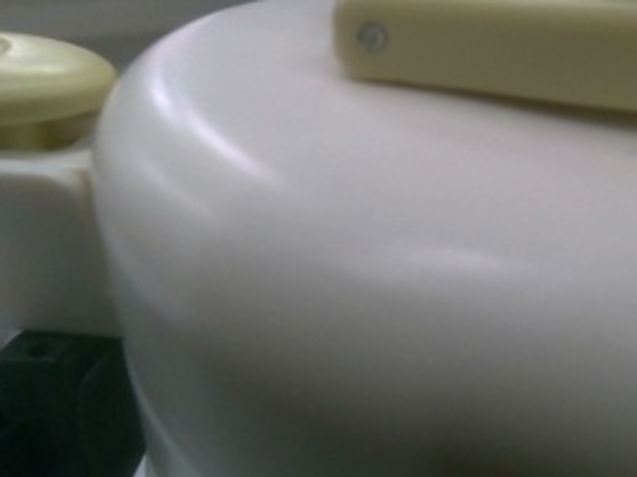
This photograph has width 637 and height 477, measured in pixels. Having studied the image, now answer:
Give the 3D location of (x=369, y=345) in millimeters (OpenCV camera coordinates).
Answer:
(4, 9, 44)

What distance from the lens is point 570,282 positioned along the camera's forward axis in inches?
1.65

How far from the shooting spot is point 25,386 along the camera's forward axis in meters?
0.065

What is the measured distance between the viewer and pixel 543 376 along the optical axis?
0.040 meters

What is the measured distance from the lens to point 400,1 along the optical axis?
0.192ft

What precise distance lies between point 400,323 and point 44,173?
0.042m

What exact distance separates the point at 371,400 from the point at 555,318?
0.055 feet

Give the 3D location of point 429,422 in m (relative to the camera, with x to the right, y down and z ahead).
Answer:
(0.009, 0.015, 0.043)

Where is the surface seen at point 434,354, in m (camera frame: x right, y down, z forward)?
(0.010, 0.010, 0.043)

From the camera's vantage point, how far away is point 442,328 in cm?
4.3

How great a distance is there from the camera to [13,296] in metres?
0.069

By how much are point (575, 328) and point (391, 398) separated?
1.6cm

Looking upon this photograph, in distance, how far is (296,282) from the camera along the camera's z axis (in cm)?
4.7

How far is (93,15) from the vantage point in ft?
4.038

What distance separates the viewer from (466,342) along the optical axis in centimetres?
4.2
